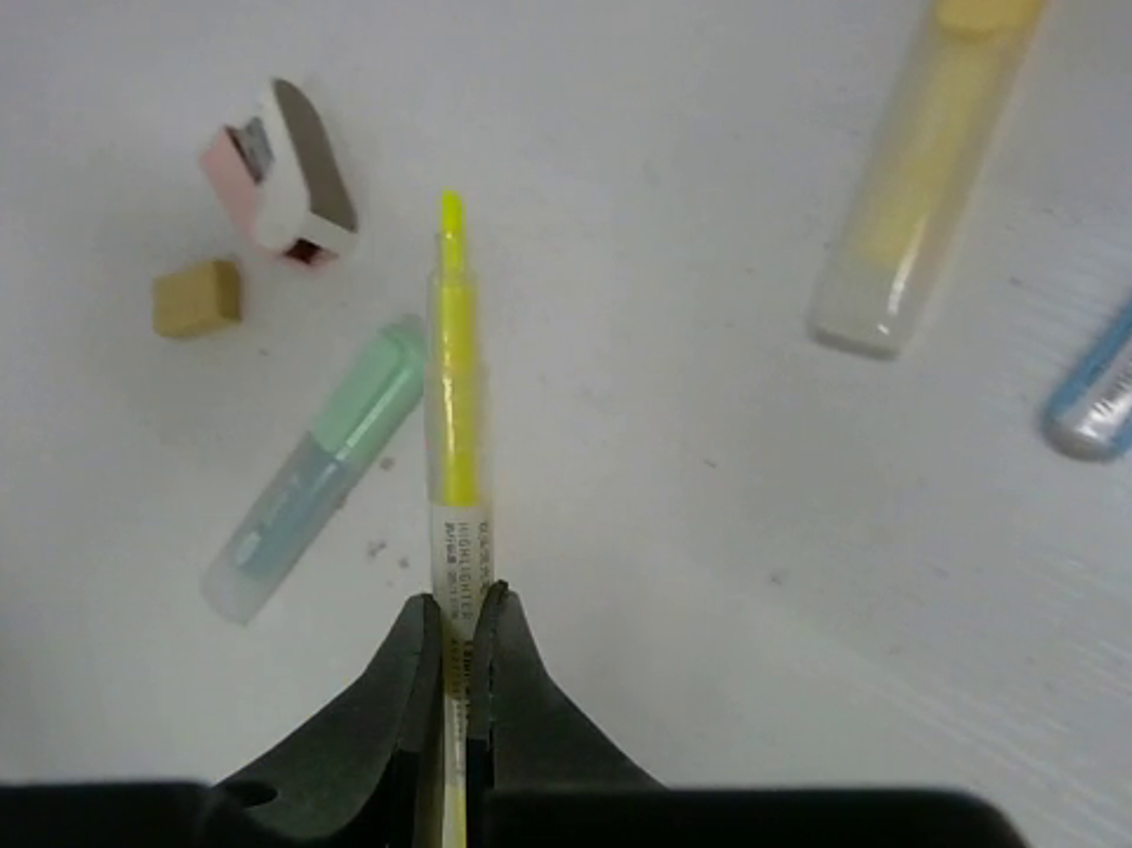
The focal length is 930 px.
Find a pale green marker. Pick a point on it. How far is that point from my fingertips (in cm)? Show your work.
Where the fingertips would meet: at (470, 615), depth ≈ 14.9 cm
Pale green marker: at (375, 394), depth ≈ 29.0 cm
Ahead = object depth - fingertip depth = 29.0 - 14.9 = 14.1 cm
Right of the fingertips ≈ -3.5 cm
Down from the fingertips ≈ -5.0 cm
Distance = sqrt(ahead^2 + right^2 + down^2) = sqrt(14.1^2 + (-3.5)^2 + (-5.0)^2) = 15.4 cm
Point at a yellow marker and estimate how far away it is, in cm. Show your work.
Pixel: (987, 10)
Edge pixels: (888, 108), (986, 147)
Size in pixels = sqrt((986 - 888)^2 + (147 - 108)^2) = 105 px
Real size ≈ 2.6 cm
Depth = focal length * real size / size in pixels = 930 * 2.6 / 105 = 23.0 cm
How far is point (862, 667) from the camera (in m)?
0.226
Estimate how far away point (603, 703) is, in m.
0.258
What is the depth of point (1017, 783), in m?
0.207
